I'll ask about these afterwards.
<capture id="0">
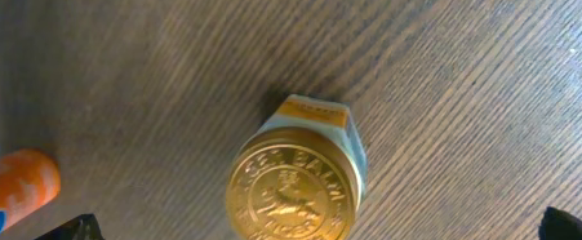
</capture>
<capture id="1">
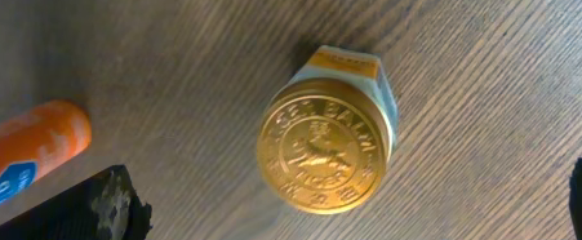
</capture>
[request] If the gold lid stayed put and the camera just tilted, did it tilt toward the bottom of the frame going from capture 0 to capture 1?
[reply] yes
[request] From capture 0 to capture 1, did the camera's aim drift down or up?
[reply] down
